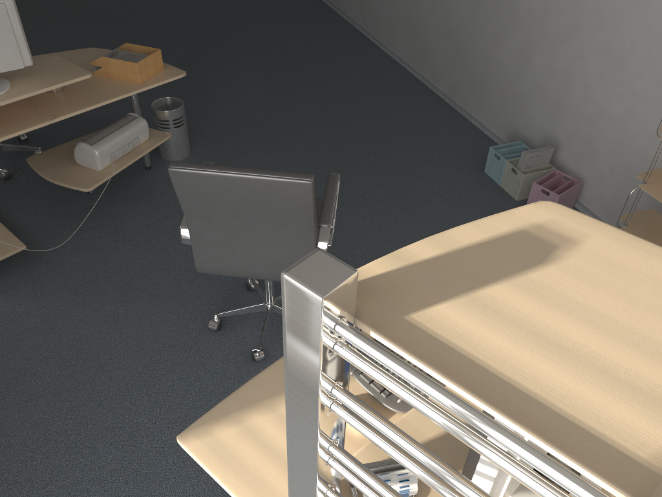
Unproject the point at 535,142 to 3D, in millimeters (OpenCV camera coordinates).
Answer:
(1384, -719, 3878)

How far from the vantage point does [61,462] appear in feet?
7.21

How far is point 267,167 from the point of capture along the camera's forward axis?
3867 mm

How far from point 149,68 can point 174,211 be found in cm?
83

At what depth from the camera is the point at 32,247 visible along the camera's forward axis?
3160mm

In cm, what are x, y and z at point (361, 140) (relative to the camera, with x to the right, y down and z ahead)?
(23, -79, 420)

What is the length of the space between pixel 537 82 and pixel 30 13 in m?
5.29

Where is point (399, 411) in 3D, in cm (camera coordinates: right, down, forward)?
(18, 44, 154)

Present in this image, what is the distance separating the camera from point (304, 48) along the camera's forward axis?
18.2ft

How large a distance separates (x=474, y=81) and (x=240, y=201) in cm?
298

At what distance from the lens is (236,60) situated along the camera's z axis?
17.3 ft

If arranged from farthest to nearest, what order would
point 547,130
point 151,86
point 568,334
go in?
point 547,130, point 151,86, point 568,334

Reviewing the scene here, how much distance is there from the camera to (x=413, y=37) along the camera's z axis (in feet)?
16.6

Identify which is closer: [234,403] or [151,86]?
[234,403]

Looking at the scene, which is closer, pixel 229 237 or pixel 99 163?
pixel 229 237

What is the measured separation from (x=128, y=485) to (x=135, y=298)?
3.30 ft

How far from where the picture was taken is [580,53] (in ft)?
11.0

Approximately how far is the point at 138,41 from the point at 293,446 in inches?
214

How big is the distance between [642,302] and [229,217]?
149cm

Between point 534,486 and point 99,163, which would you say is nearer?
point 534,486

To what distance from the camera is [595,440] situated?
2.19ft

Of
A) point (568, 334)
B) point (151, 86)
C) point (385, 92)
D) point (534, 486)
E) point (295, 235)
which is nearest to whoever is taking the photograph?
point (534, 486)

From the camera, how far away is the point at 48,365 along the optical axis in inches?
100
